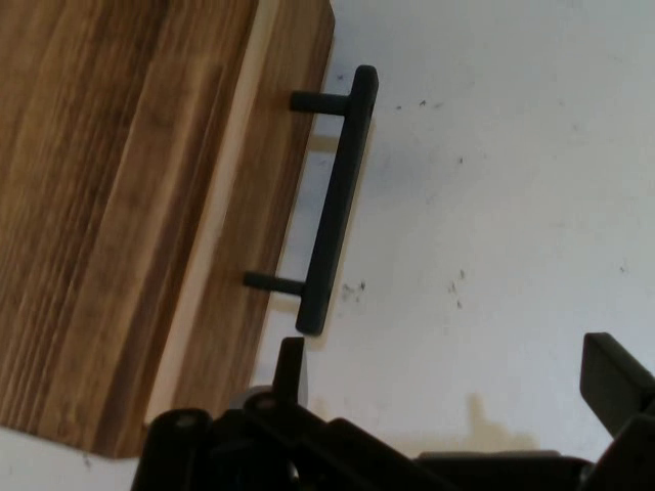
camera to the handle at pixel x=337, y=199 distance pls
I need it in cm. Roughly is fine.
39 cm.

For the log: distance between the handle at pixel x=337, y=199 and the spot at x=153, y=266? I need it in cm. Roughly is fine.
12 cm.

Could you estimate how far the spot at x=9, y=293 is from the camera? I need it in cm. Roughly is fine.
35 cm.

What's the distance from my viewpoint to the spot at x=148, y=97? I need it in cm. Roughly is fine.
37 cm.

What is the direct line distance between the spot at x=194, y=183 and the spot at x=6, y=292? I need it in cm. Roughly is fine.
12 cm.

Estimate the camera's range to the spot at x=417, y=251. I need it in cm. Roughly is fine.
44 cm.

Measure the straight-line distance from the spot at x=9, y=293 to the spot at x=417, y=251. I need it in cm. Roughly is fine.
26 cm.

